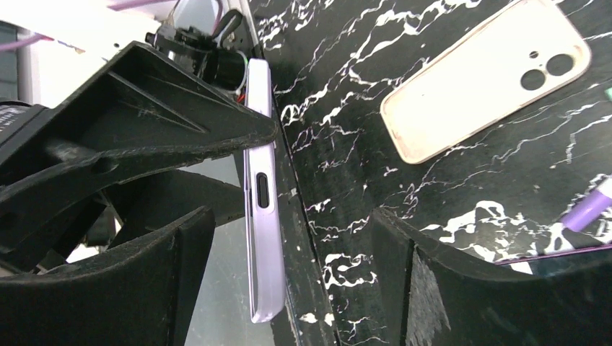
Lateral offset, tool tip to the cream phone case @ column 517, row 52? Answer in mm. Roughly is fine. Return JSON. Positive means right. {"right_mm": 173}
From the jaws, how far left or right is the purple-rimmed phone? Answer in mm. Roughly is fine. Return JSON. Positive means right. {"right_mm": -11}
Tell me the distance from the viewpoint to the purple-rimmed phone. Answer in mm. Roughly is fine. Return JSON. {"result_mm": 136}
I'd like the distance from the camera to the cream phone case. Answer in mm. Roughly is fine. Return JSON. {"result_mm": 240}
